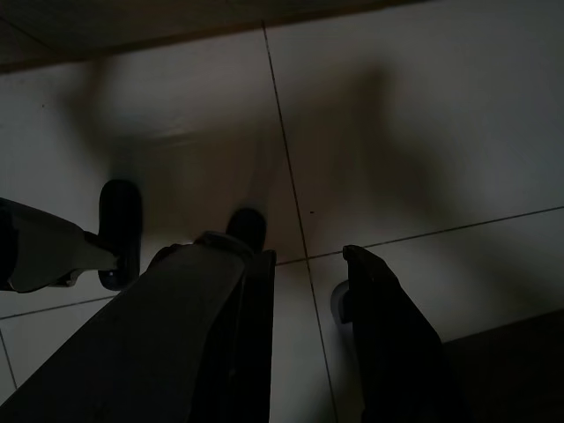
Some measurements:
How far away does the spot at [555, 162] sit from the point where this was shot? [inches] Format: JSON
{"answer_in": 27.5}
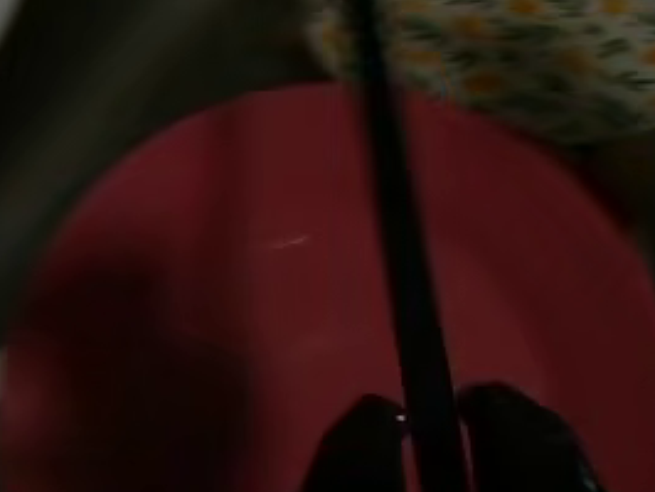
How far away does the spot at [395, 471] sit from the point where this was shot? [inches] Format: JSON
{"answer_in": 3.6}
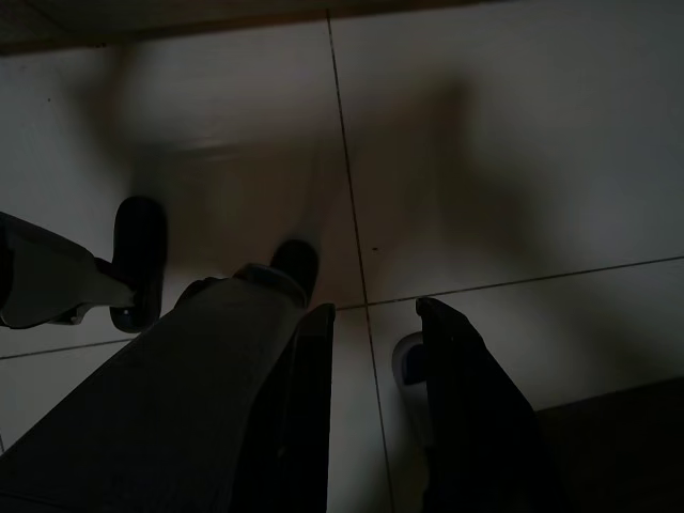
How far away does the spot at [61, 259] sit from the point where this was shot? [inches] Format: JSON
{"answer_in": 16.4}
